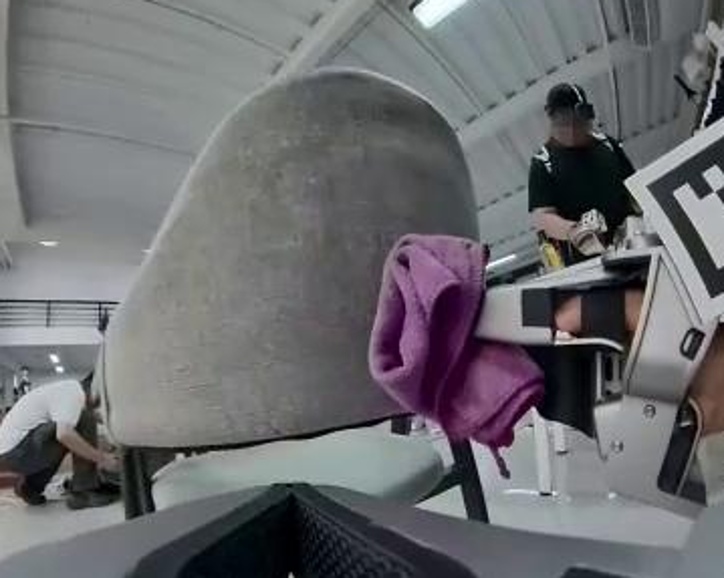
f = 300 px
For this image, determine the depth of point (267, 71). (in feet) No need to be exact. Write numbers in words.
seven feet
In this picture, how far from the camera is point (146, 127) in feet? No need to be exact. Write numbers in words.
seven feet
Tell me the distance between the camera and point (124, 95). (in feet) No need to be exact. Write numbers in words.
six feet
Checking: how far is point (99, 230) from my camera right now in feet? No need to be exact. Write numbers in words.
ten feet
Find the distance between point (186, 135) and the camera. (in feet) No need to be exact. Write numbers in words.
eight feet
Is point (362, 262) less than 0.3 feet out from the lens?
nope
Let me know whether point (285, 272) is farther from the camera than 0.9 feet.
nope
I'm wondering how far point (186, 135) is from point (267, 71). (in feet) No need to be exact. Write numbers in words.
three feet
